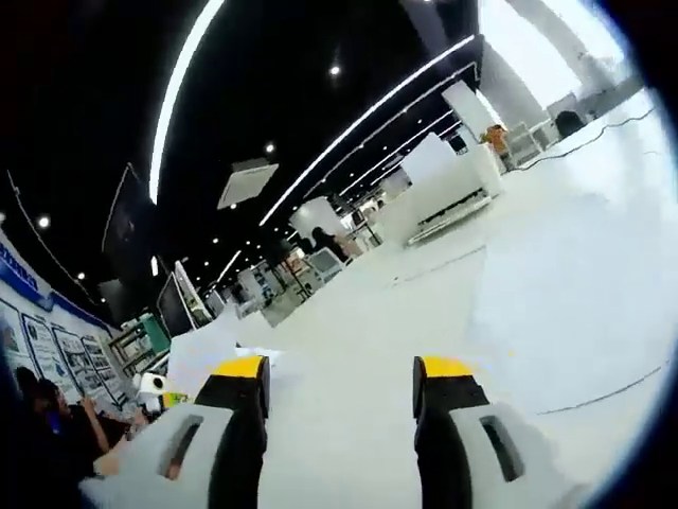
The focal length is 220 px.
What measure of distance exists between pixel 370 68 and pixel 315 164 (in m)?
2.335

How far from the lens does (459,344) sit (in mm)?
165

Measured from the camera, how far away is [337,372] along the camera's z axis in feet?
0.818

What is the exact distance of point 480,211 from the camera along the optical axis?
1.564ft

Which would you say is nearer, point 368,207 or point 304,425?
point 304,425

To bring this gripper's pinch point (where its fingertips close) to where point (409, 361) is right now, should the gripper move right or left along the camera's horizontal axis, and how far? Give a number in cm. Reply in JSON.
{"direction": "right", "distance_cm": 5.5}

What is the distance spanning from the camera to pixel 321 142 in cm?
402.7

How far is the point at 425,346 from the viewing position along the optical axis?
0.196m

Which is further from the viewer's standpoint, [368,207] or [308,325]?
[368,207]

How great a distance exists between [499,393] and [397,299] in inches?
10.33

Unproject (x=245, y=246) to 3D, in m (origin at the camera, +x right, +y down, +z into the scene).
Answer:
(-2.268, -0.262, 5.006)

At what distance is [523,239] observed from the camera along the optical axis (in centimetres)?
22.4

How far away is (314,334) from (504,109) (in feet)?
21.238

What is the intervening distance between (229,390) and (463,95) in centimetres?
610.3

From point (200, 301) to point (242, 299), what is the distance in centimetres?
203.5

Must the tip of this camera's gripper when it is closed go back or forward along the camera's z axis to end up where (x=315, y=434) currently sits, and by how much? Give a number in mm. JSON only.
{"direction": "forward", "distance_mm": 28}

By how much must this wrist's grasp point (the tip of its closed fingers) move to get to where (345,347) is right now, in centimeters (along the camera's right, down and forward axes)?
(-0.3, 7.4, 17.6)

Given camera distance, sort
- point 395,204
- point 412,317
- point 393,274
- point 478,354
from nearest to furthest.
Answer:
point 478,354, point 412,317, point 393,274, point 395,204

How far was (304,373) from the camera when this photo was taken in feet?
0.964

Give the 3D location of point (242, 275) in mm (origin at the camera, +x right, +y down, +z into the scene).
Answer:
(-2346, 423, 4980)

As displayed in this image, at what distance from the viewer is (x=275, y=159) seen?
12.015 feet

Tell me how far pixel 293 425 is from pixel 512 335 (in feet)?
0.726

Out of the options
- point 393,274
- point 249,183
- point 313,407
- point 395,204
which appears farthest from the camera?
point 249,183

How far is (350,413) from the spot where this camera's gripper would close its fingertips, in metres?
0.092

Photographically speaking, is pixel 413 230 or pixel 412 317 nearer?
pixel 412 317

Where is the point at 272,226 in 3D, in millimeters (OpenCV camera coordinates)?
(-1639, -758, 5240)

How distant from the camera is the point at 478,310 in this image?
186 millimetres
